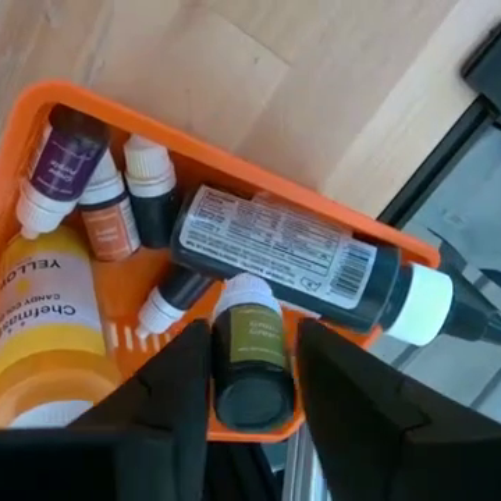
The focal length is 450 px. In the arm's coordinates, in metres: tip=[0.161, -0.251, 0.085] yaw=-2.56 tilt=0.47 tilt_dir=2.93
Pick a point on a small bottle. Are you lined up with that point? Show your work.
Small bottle: at (252, 370)
Where the gripper would land: (190, 228)
Gap right in the picture ≈ -0.010 m (as if seen from straight overhead; perspective puts the point's pixel right of the landing spot)
Gap up in the picture ≈ 0.016 m (as if seen from straight overhead; perspective puts the point's pixel below the landing spot)
Picture right, in the arm's axes = (cos(yaw), sin(yaw)) = (cos(-2.56), sin(-2.56)) = (-0.836, -0.549)
Picture up, in the arm's axes = (-sin(yaw), cos(yaw)) = (0.549, -0.836)
Move = gap right × picture right + gap up × picture up = -0.010 × (-0.836, -0.549) + 0.016 × (0.549, -0.836) = (0.017, -0.008) m
New position = tip + move = (0.161, -0.251) + (0.017, -0.008) = (0.178, -0.259) m
Length of the move = √(0.017² + (-0.008)²) = 0.019 m
Lined up (within 0.02 m)? 0.019 < 0.02, so yes
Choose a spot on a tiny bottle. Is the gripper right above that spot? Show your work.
Tiny bottle: at (103, 203)
Where the gripper would land: (190, 228)
Gap right in the picture ≈ -0.026 m
Gap up in the picture ≈ 0.008 m
Picture right, in the arm's axes = (cos(yaw), sin(yaw)) = (cos(-2.56), sin(-2.56)) = (-0.836, -0.549)
Picture up, in the arm's axes = (-sin(yaw), cos(yaw)) = (0.549, -0.836)
Move = gap right × picture right + gap up × picture up = -0.026 × (-0.836, -0.549) + 0.008 × (0.549, -0.836) = (0.026, 0.008) m
New position = tip + move = (0.161, -0.251) + (0.026, 0.008) = (0.187, -0.243) m
Length of the move = √(0.026² + 0.008²) = 0.027 m
Lined up (within 0.02 m)? 0.027 ≥ 0.02, so no
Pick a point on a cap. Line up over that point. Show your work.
Cap: at (416, 327)
Where the gripper would land: (190, 228)
Gap right in the picture ≈ 0.065 m
Gap up in the picture ≈ -0.030 m
Picture right, in the arm's axes = (cos(yaw), sin(yaw)) = (cos(-2.56), sin(-2.56)) = (-0.836, -0.549)
Picture up, in the arm's axes = (-sin(yaw), cos(yaw)) = (0.549, -0.836)
Move = gap right × picture right + gap up × picture up = 0.065 × (-0.836, -0.549) + (-0.030) × (0.549, -0.836) = (-0.071, -0.011) m
New position = tip + move = (0.161, -0.251) + (-0.071, -0.011) = (0.090, -0.262) m
Length of the move = √((-0.071)² + (-0.011)²) = 0.072 m
Lined up before the move (within 0.02 m)? 0.072 ≥ 0.02, so no
